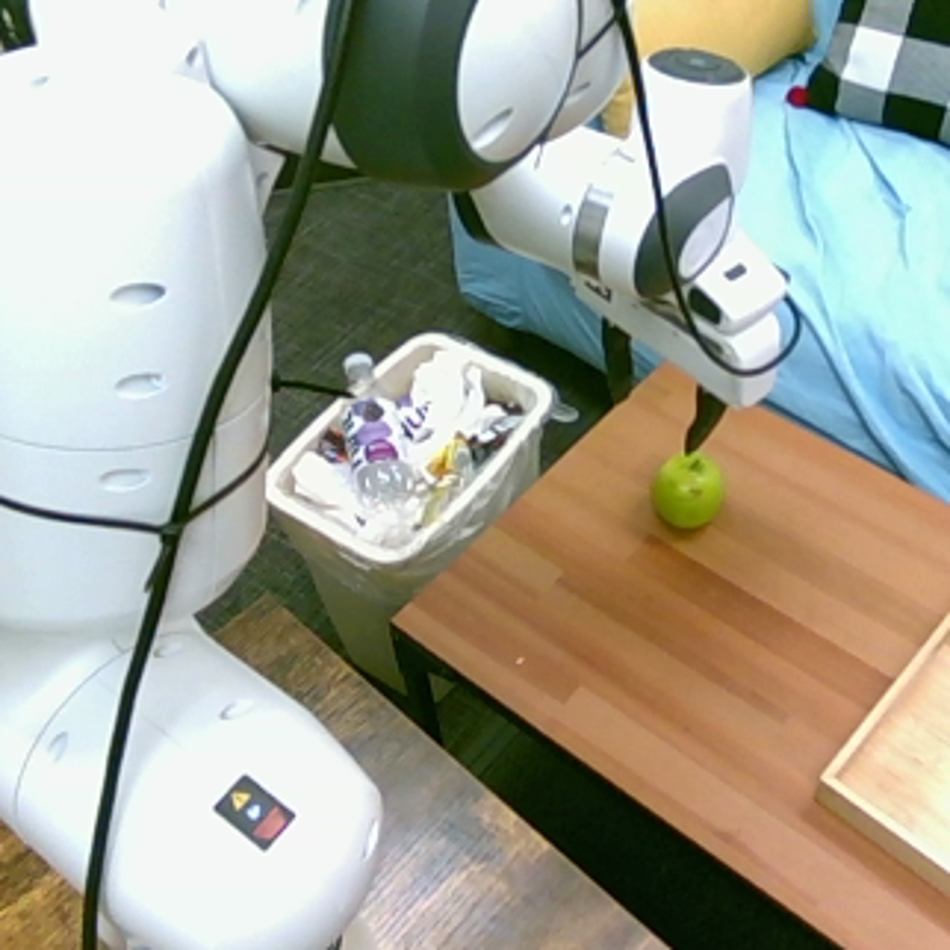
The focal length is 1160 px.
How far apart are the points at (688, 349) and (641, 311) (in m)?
0.056
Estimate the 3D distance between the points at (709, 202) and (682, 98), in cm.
7.3
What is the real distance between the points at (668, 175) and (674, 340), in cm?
20.7
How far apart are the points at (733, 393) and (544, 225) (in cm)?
22.4
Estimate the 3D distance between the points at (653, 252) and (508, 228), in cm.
10.9
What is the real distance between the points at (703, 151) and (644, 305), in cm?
19.2
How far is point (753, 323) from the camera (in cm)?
88.4
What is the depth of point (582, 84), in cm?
55.9
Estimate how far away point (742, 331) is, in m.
0.878
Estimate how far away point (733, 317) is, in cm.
85.8
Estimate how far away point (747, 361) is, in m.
0.886
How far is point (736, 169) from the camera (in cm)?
82.8
